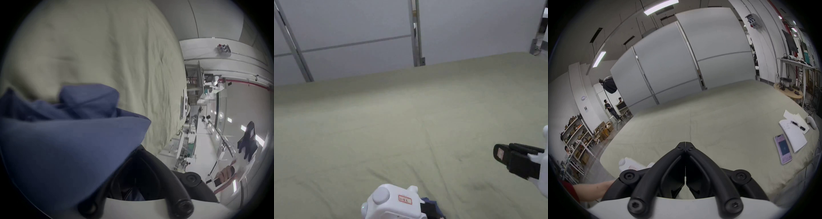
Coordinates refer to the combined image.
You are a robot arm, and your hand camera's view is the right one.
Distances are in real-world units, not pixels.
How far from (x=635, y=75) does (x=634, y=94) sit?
441mm

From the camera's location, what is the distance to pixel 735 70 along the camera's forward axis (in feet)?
3.945

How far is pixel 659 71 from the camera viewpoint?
1.383 metres

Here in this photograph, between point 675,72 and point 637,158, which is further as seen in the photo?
point 675,72

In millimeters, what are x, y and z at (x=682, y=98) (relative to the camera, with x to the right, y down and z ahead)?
(-27, -160, 1105)

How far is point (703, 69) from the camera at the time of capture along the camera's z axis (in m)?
1.289

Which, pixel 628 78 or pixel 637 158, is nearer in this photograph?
pixel 637 158

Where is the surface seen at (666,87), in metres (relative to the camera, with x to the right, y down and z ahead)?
(-0.368, -0.442, 1.520)

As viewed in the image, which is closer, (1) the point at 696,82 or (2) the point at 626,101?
(1) the point at 696,82

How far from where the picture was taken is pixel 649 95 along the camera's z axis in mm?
1632

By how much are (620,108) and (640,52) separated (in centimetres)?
347.1

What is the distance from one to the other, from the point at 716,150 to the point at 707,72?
4.335 feet

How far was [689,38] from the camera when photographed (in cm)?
103.4

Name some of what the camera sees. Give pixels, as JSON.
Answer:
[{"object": "phone", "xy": [783, 149]}, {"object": "pen", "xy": [802, 128]}]

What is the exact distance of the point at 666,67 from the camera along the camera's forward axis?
1336 millimetres

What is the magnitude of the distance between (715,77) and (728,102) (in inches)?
36.30

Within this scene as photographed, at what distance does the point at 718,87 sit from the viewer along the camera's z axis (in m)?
0.979

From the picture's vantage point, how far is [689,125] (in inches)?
21.11
